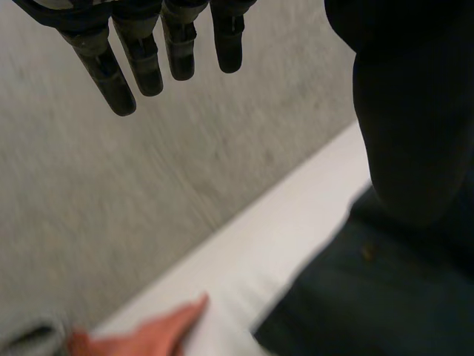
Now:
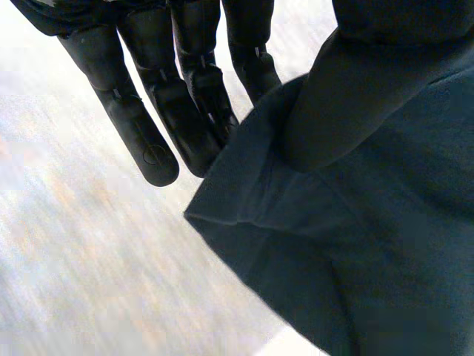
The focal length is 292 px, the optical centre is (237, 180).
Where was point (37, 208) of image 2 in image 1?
out of view
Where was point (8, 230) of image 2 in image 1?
out of view
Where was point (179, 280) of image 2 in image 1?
[77, 222]
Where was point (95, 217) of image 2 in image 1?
out of view
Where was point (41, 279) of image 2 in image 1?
out of view
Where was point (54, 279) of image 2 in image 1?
out of view
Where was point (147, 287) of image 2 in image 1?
[45, 228]
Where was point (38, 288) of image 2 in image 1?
out of view
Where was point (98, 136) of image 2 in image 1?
out of view
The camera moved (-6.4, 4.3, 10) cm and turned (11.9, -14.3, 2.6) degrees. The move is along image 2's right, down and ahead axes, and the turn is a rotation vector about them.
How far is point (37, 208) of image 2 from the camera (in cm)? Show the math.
Match in image 1: out of view, so can't triangulate
Depth ≈ 50.2 cm
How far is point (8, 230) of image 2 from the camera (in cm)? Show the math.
Match in image 1: out of view, so can't triangulate
Depth ≈ 49.1 cm
